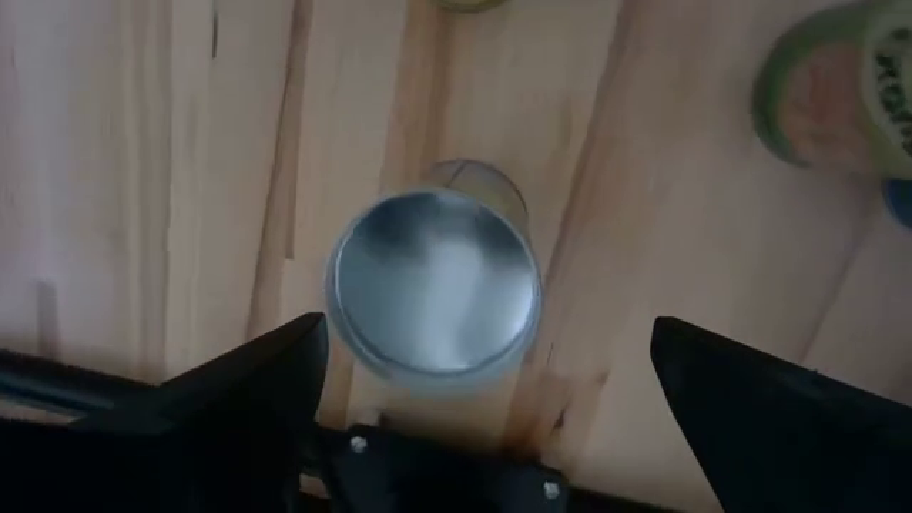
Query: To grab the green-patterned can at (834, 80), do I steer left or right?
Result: Right!
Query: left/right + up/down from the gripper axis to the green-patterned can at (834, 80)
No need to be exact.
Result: The gripper should go 12 cm to the right and 6 cm up.
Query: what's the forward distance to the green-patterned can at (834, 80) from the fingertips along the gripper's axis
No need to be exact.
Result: I'd say 7 cm.
